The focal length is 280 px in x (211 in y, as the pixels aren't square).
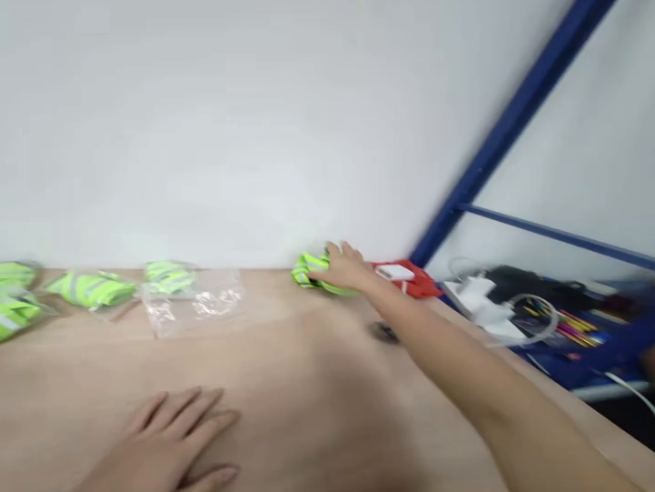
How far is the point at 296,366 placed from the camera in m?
0.40

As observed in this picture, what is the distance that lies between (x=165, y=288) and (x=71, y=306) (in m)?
0.16

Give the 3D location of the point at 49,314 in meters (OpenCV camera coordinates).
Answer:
(-0.413, 0.136, 0.326)

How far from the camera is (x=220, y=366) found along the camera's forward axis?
0.35 m

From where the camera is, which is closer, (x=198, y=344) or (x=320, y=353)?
(x=198, y=344)

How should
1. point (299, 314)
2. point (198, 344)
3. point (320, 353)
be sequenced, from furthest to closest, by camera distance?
point (299, 314) > point (320, 353) > point (198, 344)

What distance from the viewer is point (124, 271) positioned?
19.23 inches

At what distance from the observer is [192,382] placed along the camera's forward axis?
31.7 cm

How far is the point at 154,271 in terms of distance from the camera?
473mm

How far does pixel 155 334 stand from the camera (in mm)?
372

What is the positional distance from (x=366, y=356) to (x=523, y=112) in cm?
63.1

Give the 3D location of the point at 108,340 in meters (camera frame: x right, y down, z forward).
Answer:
(-0.314, 0.183, 0.335)

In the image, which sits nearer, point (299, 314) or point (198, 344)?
point (198, 344)

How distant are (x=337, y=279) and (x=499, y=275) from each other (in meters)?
0.63

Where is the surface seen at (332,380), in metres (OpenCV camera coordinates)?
(0.004, 0.247, 0.393)

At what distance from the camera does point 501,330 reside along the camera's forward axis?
2.166 ft

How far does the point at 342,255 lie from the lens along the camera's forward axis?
52.7cm

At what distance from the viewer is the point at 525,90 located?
1.999ft

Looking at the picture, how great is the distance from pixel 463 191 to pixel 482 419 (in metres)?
0.58

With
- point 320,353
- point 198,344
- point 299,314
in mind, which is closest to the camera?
point 198,344

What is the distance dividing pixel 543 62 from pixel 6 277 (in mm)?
1040

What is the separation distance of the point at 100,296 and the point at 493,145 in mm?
812
